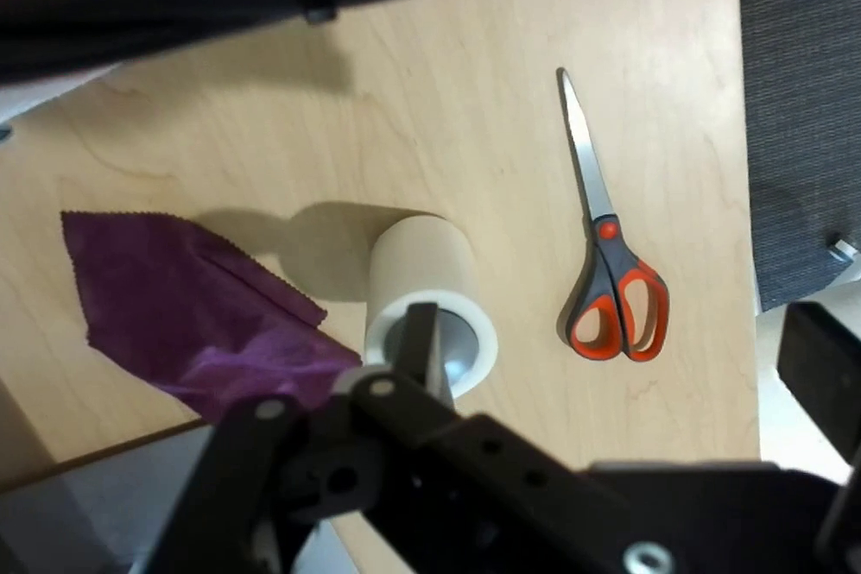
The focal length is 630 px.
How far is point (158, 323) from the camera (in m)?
0.392
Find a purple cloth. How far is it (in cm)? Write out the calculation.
Pixel: (199, 320)
Edge pixels: (148, 383), (238, 248)
Size in the image = sqrt((238 - 148)^2 + (383 - 248)^2) = 162 px
Real size ≈ 10.7 cm
Distance from the camera = focal length * real size / size in the image = 630 * 10.7 / 162 = 41.6 cm
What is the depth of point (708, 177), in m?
0.416
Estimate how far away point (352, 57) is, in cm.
35.3
